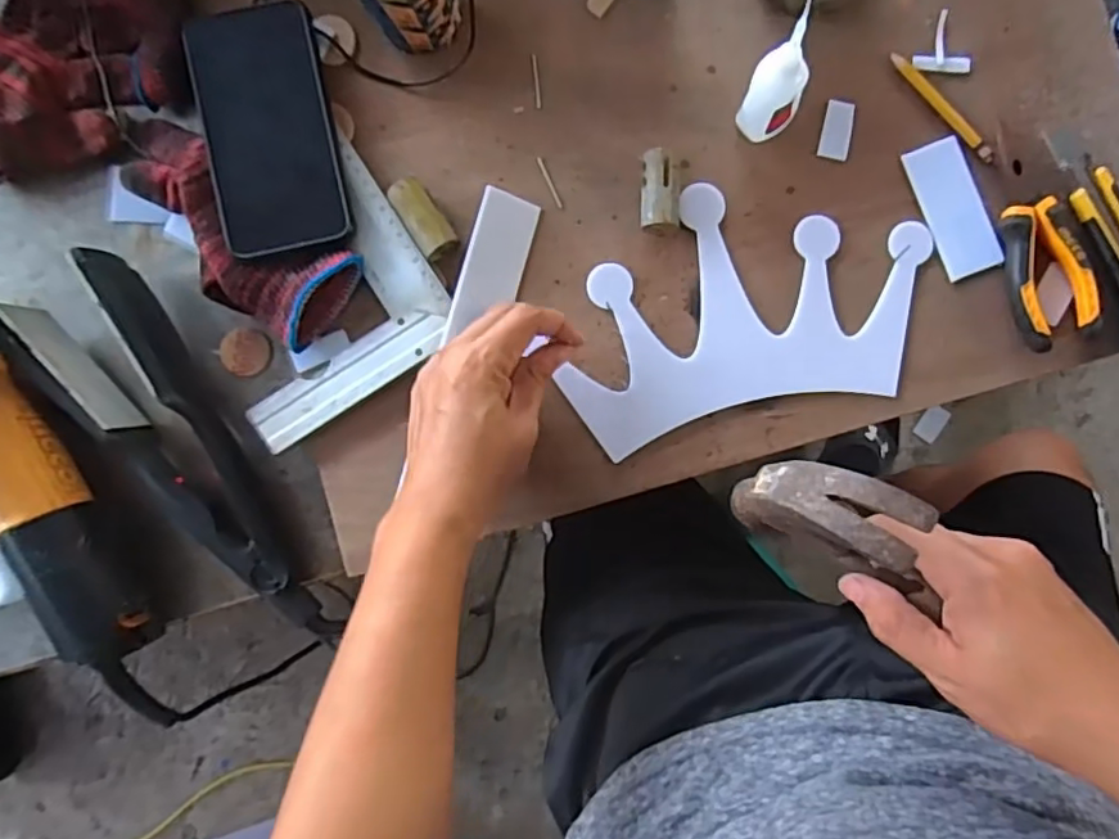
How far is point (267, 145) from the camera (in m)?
0.47
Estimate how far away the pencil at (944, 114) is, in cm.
50.0
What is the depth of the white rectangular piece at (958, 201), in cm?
50.2
